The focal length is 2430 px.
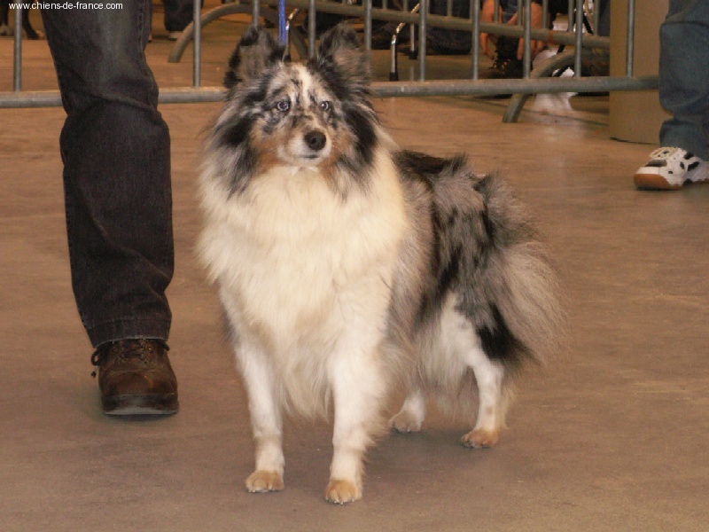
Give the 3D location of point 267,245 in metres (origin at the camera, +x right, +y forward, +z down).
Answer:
(-0.20, 5.43, -0.05)

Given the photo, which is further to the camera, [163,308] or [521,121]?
[521,121]

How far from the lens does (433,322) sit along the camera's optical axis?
237 inches

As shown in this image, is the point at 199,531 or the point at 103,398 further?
the point at 103,398

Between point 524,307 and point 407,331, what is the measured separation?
0.54 metres

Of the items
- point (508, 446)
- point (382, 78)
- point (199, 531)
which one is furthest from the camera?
point (382, 78)

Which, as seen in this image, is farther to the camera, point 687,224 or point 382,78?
point 382,78

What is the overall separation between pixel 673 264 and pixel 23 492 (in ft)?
14.2

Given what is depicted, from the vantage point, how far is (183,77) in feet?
62.7

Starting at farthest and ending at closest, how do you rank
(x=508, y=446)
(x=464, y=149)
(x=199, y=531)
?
(x=464, y=149) > (x=508, y=446) > (x=199, y=531)

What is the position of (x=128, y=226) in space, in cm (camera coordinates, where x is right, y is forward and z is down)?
(-62, 659, -11)

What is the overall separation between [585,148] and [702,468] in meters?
8.88

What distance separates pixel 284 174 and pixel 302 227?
0.13 m

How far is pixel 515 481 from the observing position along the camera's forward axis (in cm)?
548

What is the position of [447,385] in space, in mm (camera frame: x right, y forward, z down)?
(238, 6234, 306)

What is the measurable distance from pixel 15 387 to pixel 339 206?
61.3 inches

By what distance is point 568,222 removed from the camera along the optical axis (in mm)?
10547

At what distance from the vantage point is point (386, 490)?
542 cm

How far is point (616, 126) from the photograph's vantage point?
15023 mm

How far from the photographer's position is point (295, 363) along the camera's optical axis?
551 centimetres

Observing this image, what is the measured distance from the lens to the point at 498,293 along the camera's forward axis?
610cm

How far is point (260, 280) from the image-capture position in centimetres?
543

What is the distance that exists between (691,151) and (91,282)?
5860 millimetres
